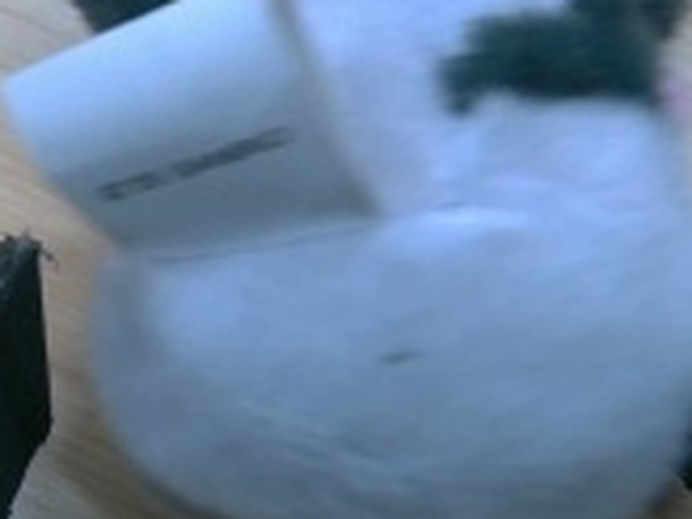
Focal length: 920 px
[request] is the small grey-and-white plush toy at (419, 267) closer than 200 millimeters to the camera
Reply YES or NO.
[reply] YES.
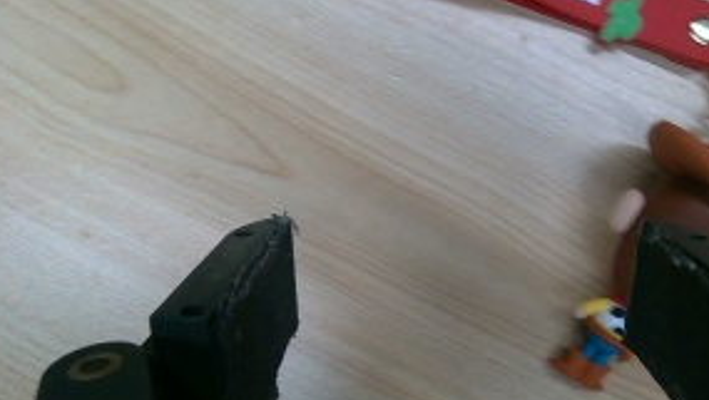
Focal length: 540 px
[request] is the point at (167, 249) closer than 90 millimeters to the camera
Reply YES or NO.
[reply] NO.
